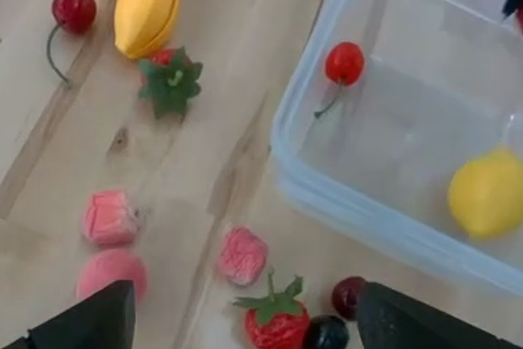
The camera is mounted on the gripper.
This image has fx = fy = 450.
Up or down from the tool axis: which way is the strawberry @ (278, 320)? Down
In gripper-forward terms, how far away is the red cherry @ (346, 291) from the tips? 11.2 centimeters
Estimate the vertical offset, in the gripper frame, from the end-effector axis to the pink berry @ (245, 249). Down 3.7 centimeters
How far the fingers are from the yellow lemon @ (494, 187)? 19.8 centimeters
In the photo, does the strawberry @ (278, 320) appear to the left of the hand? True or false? False
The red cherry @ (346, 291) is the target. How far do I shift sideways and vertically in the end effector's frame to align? Right 6.2 centimeters, then down 5.9 centimeters
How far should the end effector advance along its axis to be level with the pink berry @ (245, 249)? 11.7 centimeters
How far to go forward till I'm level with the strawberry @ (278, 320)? 8.9 centimeters
